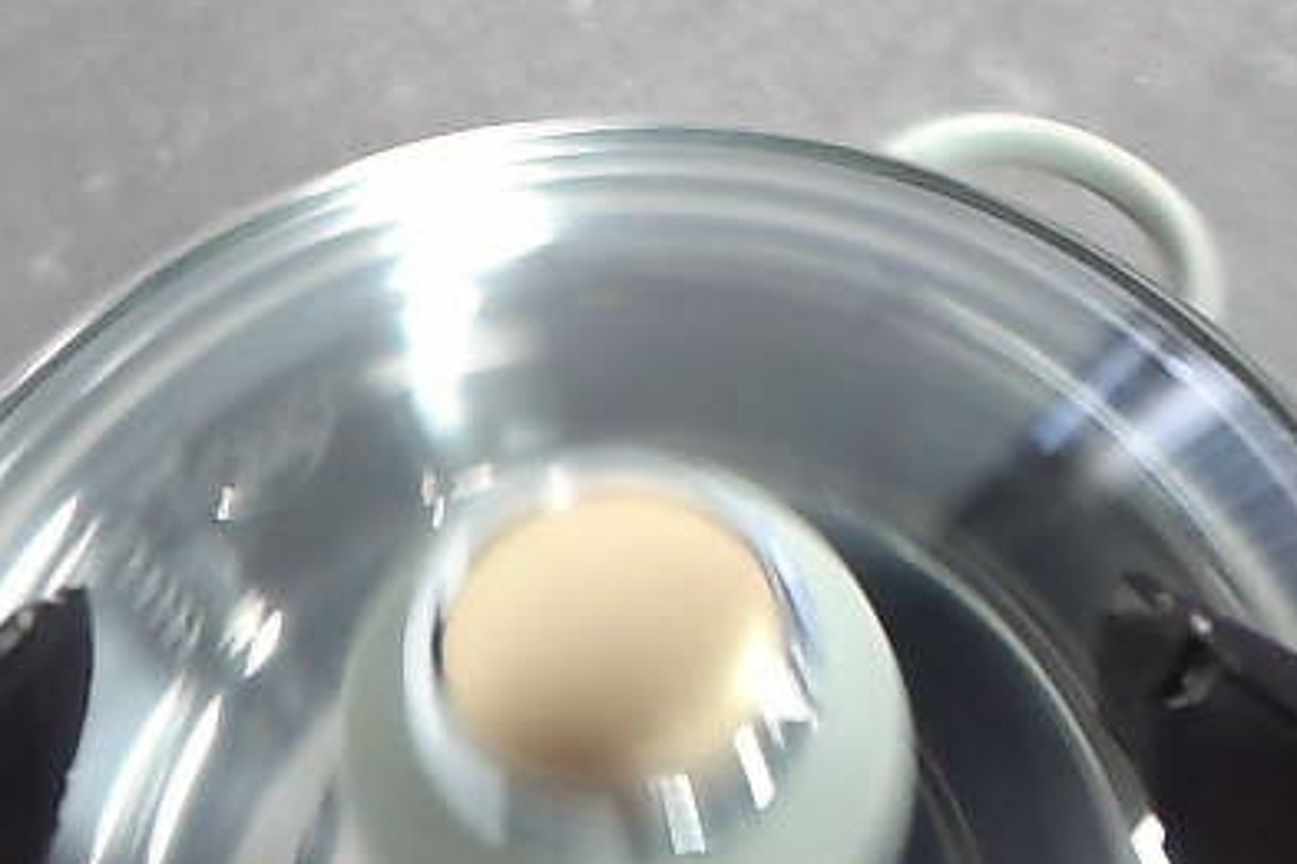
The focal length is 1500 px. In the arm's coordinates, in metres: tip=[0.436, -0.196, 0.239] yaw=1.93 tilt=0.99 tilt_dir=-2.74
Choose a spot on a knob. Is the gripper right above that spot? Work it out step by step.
Knob: pixel (620, 726)
Where the gripper would land: (626, 763)
Offset right in the picture ≈ 0.000 m
Offset up in the picture ≈ 0.004 m
Picture right, in the arm's axes = (cos(yaw), sin(yaw)) = (cos(1.93), sin(1.93)) = (-0.352, 0.936)
Picture up, in the arm's axes = (-sin(yaw), cos(yaw)) = (-0.936, -0.352)
Move = offset right × picture right + offset up × picture up = 0.000 × (-0.352, 0.936) + 0.004 × (-0.936, -0.352) = (-0.004, -0.001) m
Goal = tip + move = (0.436, -0.196) + (-0.004, -0.001) = (0.432, -0.197) m
Length of the move = √((-0.004)² + (-0.001)²) = 0.004 m
Lined up (within 0.02 m)? 0.004 < 0.02, so yes
